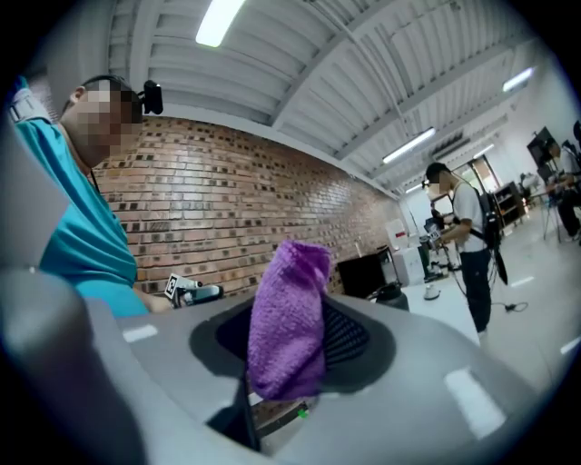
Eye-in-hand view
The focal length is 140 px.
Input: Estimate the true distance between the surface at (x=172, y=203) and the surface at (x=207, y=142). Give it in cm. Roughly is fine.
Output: The segment joining the surface at (x=172, y=203) and the surface at (x=207, y=142) has a length of 60 cm.
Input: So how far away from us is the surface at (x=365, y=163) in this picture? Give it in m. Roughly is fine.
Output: Looking through the camera, the surface at (x=365, y=163) is about 3.00 m away.
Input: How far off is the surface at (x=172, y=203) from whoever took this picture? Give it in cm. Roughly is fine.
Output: The depth of the surface at (x=172, y=203) is 62 cm.
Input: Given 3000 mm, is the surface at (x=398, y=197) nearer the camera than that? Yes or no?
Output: No
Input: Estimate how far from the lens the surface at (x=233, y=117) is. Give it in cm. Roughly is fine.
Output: The surface at (x=233, y=117) has a depth from the camera of 115 cm.
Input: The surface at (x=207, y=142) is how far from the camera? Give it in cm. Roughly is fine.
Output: Seen from the camera, the surface at (x=207, y=142) lies at a depth of 88 cm.
